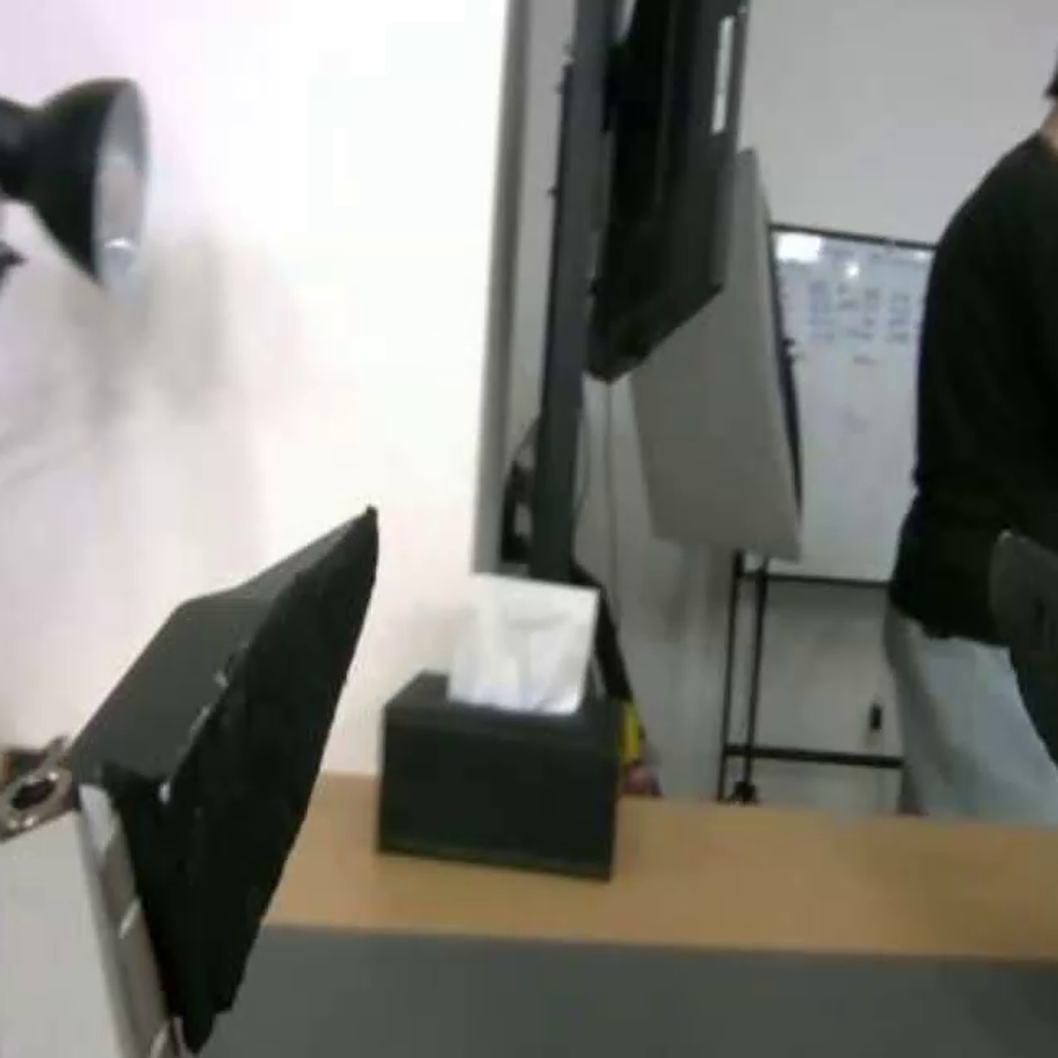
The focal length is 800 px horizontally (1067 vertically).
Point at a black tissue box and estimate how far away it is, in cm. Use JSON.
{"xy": [483, 785], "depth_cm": 65.3}
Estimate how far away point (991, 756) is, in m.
1.264
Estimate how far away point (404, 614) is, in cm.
81.9
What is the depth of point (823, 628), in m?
3.162
